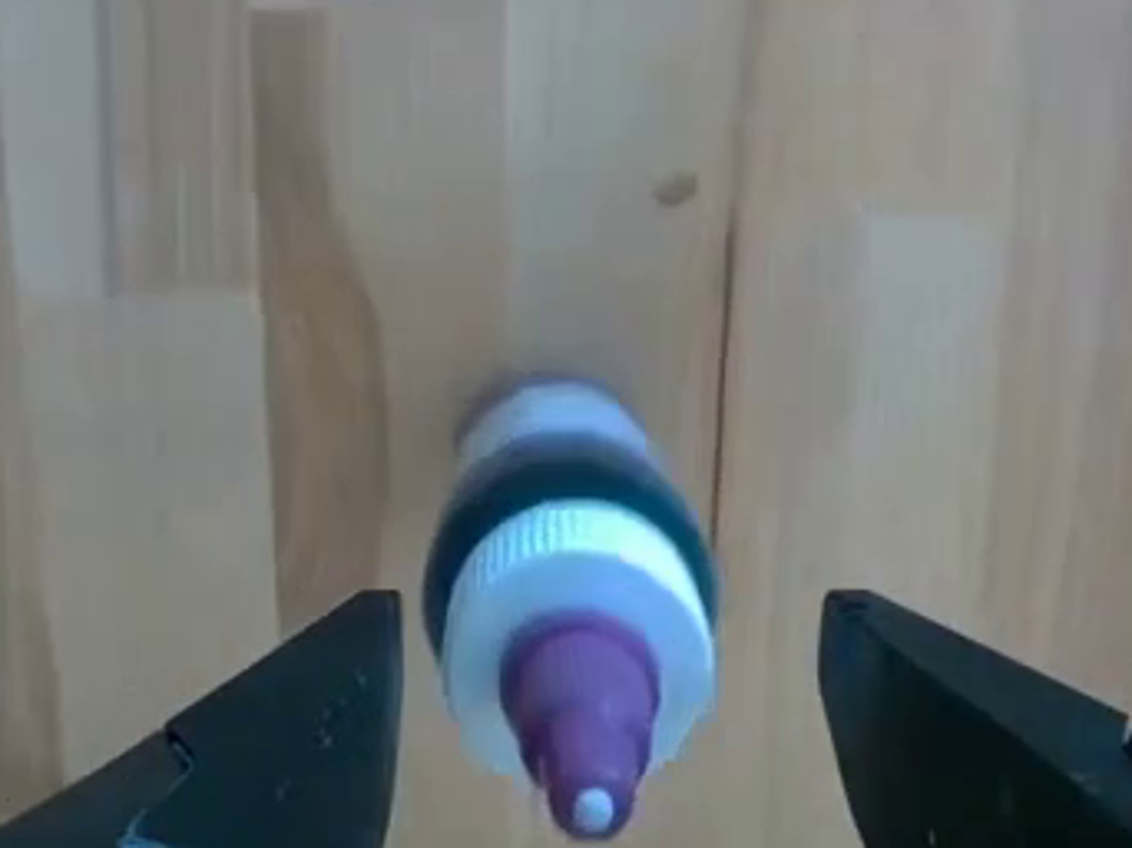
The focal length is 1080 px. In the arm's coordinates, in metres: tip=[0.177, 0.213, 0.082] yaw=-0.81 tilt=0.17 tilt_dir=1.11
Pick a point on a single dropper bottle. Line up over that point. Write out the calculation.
Single dropper bottle: pixel (567, 591)
Going straight down, the gripper lands at: (641, 633)
Error right in the picture ≈ -0.009 m
Error up in the picture ≈ 0.004 m
Picture right, in the arm's axes = (cos(yaw), sin(yaw)) = (cos(-0.81), sin(-0.81)) = (0.689, -0.724)
Picture up, in the arm's axes = (-sin(yaw), cos(yaw)) = (0.724, 0.689)
Move = error right · picture right + error up · picture up = -0.009 · (0.689, -0.724) + 0.004 · (0.724, 0.689) = (-0.003, 0.009) m
Target = tip + move = (0.177, 0.213) + (-0.003, 0.009) = (0.174, 0.222) m
Length of the move = √((-0.003)² + 0.009²) = 0.009 m
Lined up before moving (within 0.02 m)? 0.009 < 0.02, so yes
